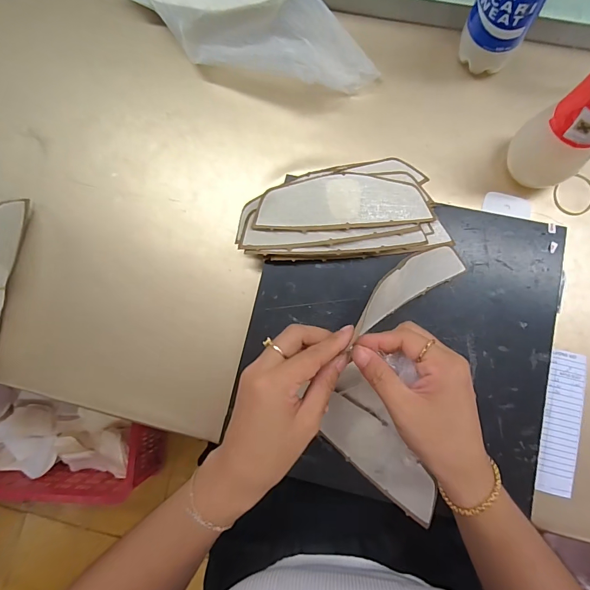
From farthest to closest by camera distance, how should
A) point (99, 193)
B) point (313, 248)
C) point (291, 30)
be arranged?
point (99, 193) > point (291, 30) > point (313, 248)

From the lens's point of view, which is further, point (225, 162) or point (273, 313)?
point (225, 162)

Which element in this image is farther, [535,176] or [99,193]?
[99,193]

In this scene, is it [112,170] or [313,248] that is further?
[112,170]

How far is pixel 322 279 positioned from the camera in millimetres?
376

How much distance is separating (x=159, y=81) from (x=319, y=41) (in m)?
0.21

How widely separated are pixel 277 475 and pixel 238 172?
0.32m

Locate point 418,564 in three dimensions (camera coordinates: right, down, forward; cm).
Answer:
(11.8, 25.2, 34.1)

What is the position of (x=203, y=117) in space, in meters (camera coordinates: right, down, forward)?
(-0.109, -0.217, 0.436)

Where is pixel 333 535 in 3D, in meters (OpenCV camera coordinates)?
(0.041, 0.237, 0.365)

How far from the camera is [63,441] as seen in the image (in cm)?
107.6

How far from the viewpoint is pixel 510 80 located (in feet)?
1.28

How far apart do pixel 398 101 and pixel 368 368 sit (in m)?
0.32

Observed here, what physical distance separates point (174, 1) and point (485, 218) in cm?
41.3

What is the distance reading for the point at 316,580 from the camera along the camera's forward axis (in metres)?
0.26

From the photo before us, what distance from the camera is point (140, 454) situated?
3.403ft

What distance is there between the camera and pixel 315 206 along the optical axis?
0.34 m

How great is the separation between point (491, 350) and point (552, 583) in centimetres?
17.8

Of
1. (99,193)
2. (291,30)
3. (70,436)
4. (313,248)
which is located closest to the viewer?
(313,248)

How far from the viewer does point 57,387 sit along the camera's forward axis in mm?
420

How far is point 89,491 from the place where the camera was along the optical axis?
1.02 metres

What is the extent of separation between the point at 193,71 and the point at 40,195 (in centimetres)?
23.8

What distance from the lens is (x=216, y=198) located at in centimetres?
42.1
